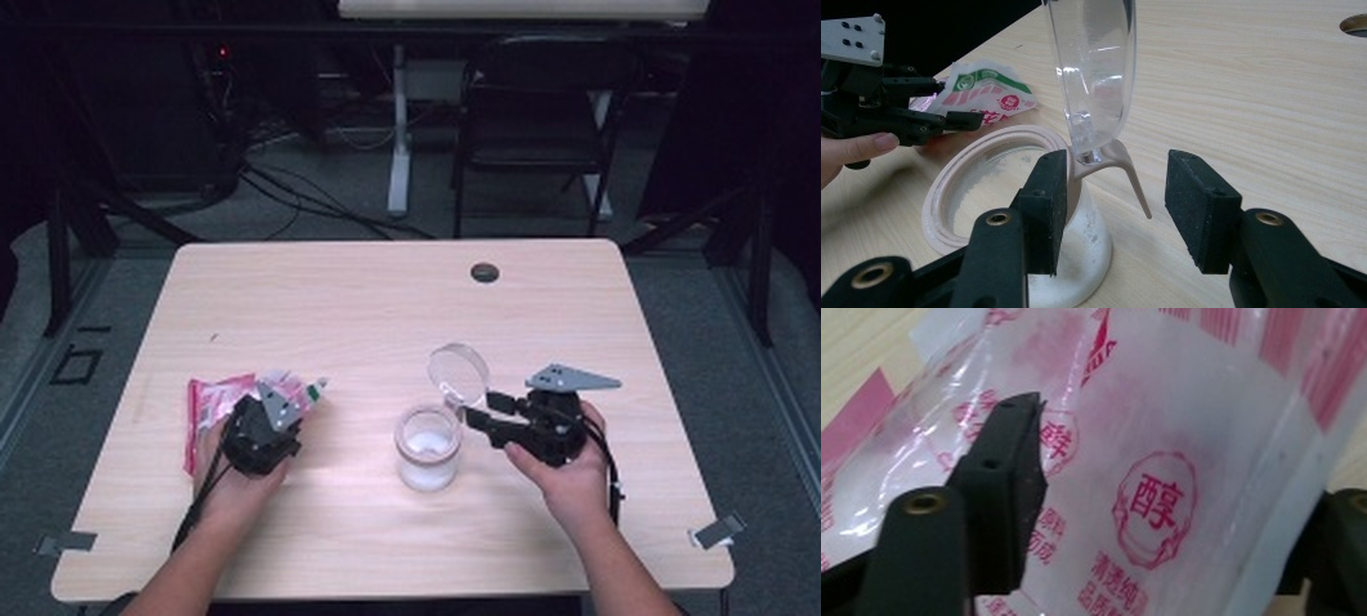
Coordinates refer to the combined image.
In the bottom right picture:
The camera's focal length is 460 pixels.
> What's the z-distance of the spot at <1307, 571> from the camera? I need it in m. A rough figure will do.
0.08m
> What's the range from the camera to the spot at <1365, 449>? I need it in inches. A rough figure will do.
4in
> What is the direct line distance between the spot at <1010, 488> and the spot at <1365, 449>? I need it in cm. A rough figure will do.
9cm
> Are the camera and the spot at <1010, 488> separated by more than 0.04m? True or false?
true
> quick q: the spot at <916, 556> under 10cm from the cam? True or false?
true
